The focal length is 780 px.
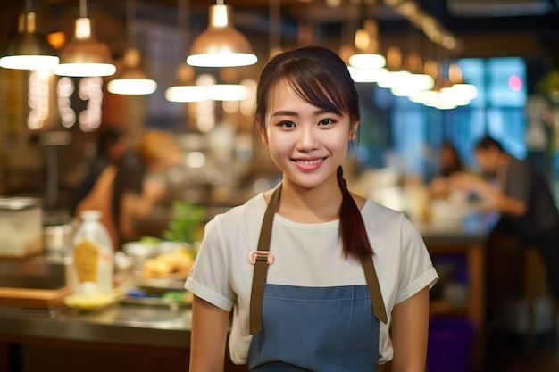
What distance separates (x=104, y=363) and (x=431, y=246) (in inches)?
151

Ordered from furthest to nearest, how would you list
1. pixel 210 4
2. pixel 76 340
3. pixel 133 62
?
pixel 210 4 → pixel 133 62 → pixel 76 340

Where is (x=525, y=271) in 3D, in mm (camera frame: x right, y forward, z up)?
(2494, 7934, -869)

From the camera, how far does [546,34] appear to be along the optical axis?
12.7m

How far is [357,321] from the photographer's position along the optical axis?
7.34 ft

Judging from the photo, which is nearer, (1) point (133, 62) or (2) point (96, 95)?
(1) point (133, 62)

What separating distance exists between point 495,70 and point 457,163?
4.45 metres

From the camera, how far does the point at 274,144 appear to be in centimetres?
218

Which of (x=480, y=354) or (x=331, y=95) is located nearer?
(x=331, y=95)

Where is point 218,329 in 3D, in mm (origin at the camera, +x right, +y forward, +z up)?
(-181, 2318, -426)

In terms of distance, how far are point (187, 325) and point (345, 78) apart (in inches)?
60.5

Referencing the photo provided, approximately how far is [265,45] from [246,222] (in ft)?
35.5

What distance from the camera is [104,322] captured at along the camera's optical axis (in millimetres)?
3365

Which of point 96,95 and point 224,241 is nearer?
point 224,241

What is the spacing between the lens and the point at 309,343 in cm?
221

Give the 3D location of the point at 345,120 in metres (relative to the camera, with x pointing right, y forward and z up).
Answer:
(0.18, 2.20, 0.18)

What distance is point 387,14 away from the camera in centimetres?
1402

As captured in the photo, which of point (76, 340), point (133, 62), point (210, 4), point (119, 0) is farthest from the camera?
point (119, 0)

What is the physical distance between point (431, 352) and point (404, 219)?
3816 mm

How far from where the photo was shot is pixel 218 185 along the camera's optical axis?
34.8 ft

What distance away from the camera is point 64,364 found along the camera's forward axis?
12.2 ft

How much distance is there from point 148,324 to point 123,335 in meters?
0.12

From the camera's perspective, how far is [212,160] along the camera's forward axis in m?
11.5
